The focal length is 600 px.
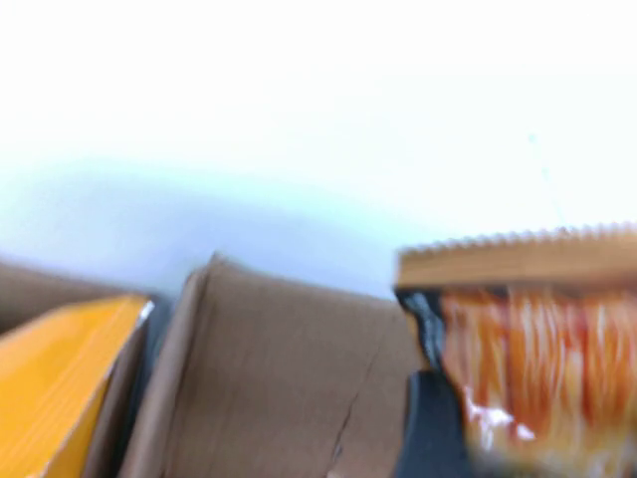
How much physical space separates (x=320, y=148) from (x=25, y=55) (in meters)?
0.108

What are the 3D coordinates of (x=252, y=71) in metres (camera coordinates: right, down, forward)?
(-0.022, -0.064, 0.212)

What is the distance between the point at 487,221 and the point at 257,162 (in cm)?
9.3

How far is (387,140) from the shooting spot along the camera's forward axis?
223 mm

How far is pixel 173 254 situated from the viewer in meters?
0.250

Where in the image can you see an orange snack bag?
(536, 340)

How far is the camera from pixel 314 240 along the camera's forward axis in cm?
24.5

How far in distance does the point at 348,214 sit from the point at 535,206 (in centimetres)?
7.2

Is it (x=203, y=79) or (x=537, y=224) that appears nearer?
(x=203, y=79)

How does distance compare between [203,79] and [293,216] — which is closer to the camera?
[203,79]

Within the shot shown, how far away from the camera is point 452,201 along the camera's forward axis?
0.769 feet

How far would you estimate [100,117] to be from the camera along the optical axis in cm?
22.2

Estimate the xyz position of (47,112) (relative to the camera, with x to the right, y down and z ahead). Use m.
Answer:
(-0.098, -0.051, 0.222)

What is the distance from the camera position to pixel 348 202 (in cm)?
23.6

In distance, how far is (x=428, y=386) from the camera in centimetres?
10.4

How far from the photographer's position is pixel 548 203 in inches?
9.18

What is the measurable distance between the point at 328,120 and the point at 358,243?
0.172 feet
